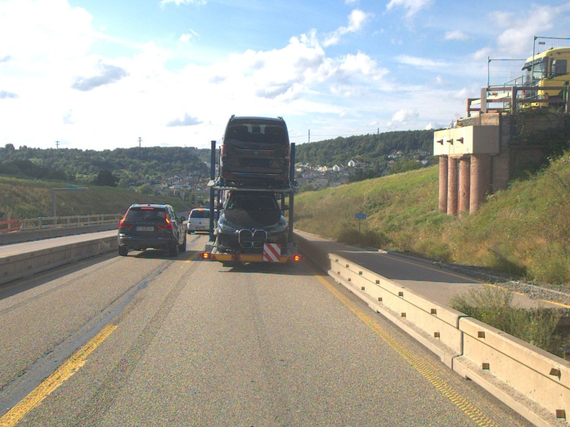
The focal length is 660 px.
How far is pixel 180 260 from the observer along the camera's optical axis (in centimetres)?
1934

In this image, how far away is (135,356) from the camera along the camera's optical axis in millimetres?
6884

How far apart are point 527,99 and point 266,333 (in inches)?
1025

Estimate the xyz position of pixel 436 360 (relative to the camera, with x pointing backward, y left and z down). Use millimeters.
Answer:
(-6882, -1546, 1435)

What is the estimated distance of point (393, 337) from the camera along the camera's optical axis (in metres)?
8.09

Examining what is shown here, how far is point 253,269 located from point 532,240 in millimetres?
7144

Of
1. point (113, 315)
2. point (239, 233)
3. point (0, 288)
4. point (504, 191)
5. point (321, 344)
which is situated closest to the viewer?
point (321, 344)

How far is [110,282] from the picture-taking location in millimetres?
13235

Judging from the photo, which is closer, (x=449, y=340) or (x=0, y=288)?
(x=449, y=340)

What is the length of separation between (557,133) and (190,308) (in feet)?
82.2

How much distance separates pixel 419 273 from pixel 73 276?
841cm

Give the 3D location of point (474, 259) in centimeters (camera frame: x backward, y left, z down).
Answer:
(-1987, -557, 129)

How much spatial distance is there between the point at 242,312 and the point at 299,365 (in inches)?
131

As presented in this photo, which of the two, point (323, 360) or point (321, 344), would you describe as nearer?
point (323, 360)

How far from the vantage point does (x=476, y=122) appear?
106 ft

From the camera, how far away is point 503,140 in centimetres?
3065

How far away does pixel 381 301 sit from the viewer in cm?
1032

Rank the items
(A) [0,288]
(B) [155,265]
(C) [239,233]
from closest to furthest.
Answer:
(A) [0,288], (C) [239,233], (B) [155,265]

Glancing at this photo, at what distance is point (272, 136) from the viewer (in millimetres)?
16886

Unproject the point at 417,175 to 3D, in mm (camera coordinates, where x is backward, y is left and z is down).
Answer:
(-70702, -13965, -3881)

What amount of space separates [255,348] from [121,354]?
4.78 ft

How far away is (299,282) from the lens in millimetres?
14183

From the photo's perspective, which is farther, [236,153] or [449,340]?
[236,153]
